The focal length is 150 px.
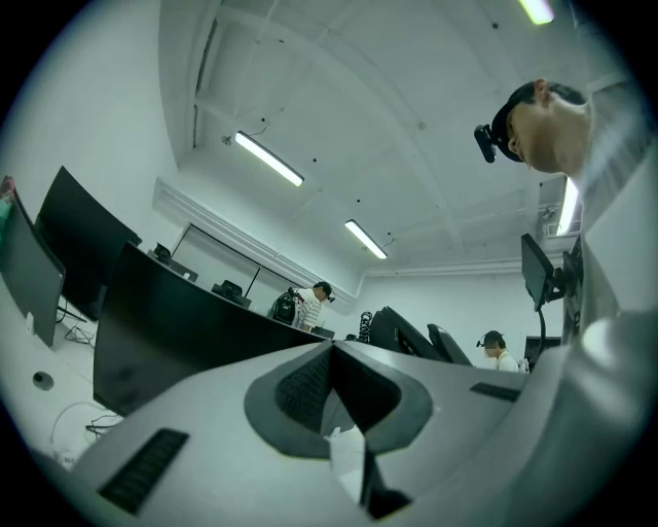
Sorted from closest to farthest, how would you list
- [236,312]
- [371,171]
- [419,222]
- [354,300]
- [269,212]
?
[236,312]
[371,171]
[419,222]
[269,212]
[354,300]

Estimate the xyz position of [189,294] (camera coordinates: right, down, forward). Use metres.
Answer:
(-0.236, 0.052, 0.207)

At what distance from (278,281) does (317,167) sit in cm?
256.7

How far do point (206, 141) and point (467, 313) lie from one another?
6161 mm

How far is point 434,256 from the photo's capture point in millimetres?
3126

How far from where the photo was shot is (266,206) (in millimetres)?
3099

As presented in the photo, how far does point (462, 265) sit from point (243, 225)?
4.314 m

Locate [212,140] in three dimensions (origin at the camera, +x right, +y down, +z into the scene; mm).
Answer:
(-2372, -2499, 2175)

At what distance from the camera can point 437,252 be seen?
312.1 centimetres

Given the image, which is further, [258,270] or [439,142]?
[258,270]

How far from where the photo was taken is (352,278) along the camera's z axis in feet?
13.773

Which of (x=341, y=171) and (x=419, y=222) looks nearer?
(x=341, y=171)

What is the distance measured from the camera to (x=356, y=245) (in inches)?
157.09

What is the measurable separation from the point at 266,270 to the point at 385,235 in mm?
2818

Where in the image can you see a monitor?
(176,329)

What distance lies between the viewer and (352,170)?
2265 mm

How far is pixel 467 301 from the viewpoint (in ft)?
7.610

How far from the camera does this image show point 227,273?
9.598 feet

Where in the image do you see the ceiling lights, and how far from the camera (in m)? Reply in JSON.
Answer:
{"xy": [270, 156], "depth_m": 1.802}
